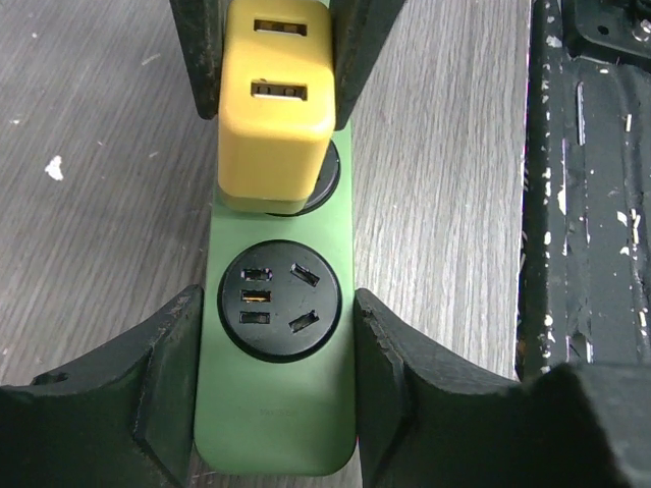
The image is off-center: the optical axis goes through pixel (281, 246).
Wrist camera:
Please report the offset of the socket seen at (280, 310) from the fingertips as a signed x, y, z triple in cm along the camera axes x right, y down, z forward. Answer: 0.2, 0.0, -2.3
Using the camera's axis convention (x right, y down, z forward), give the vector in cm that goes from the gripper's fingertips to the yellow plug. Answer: 0.1, -4.9, -5.3
